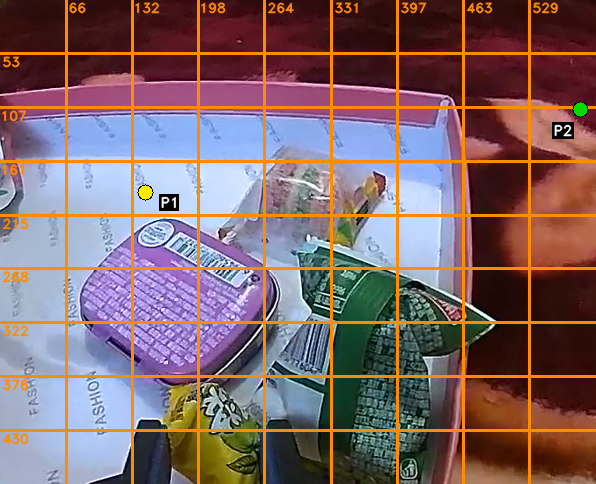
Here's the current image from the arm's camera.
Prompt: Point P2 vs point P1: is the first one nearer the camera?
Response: no

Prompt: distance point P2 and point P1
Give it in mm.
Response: About 235 mm, straight-line.

